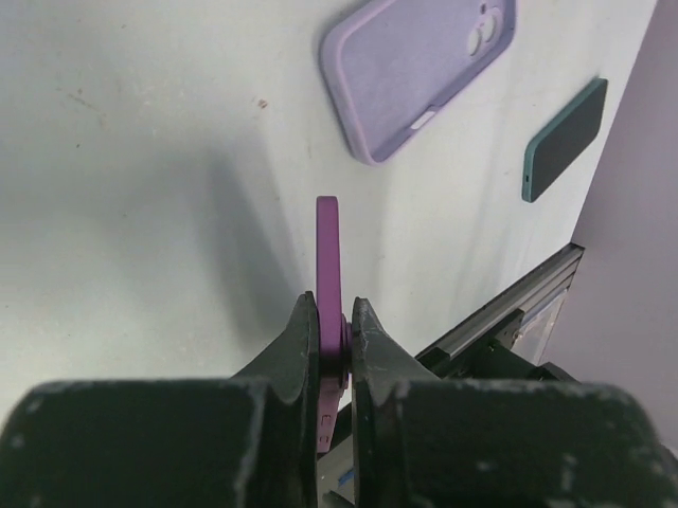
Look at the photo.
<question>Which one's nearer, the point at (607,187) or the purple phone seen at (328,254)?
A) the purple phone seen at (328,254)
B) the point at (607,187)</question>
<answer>A)</answer>
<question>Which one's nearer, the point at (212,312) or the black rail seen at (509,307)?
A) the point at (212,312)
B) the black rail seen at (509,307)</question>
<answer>A)</answer>
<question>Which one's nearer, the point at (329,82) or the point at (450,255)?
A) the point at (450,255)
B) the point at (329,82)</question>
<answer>B)</answer>
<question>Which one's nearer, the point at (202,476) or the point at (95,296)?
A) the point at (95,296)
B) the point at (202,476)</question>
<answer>B)</answer>
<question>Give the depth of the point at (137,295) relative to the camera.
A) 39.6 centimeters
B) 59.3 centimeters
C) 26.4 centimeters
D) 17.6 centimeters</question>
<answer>D)</answer>
